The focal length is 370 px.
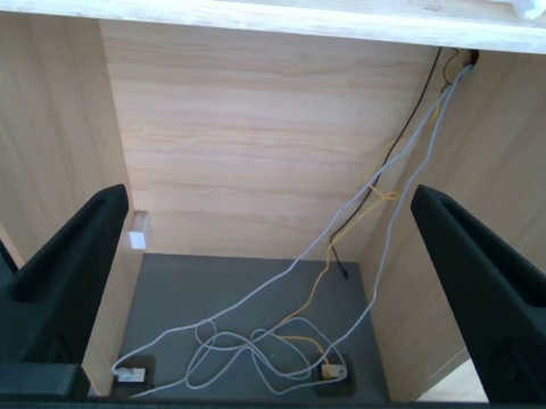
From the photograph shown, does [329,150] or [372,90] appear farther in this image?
[329,150]

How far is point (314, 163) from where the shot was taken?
1031 mm

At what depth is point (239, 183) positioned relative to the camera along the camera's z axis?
1.064m

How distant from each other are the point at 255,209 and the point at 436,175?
1.582 ft

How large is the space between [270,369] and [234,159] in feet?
1.886

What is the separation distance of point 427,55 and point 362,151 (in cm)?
26.1

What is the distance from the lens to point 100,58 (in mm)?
775

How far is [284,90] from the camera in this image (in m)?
0.883

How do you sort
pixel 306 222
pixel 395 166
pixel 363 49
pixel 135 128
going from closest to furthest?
1. pixel 363 49
2. pixel 135 128
3. pixel 395 166
4. pixel 306 222

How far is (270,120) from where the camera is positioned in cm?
93.4

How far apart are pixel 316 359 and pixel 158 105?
31.14 inches

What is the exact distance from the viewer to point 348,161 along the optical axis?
3.393 ft

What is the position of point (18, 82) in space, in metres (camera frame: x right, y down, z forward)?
(-0.334, -0.161, 0.495)

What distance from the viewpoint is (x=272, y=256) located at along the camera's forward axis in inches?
50.80

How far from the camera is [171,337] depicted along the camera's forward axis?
1072 millimetres

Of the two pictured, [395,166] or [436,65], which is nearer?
[436,65]

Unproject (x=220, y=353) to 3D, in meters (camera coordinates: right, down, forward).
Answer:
(-0.148, 0.416, 1.064)

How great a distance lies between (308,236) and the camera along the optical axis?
1.234 metres

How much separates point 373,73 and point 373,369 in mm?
782

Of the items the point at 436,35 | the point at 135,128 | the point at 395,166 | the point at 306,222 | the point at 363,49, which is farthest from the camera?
the point at 306,222

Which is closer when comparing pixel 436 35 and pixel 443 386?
pixel 436 35

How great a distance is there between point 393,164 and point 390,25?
0.762 metres

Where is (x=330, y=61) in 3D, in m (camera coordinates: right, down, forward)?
(0.119, -0.300, 0.845)
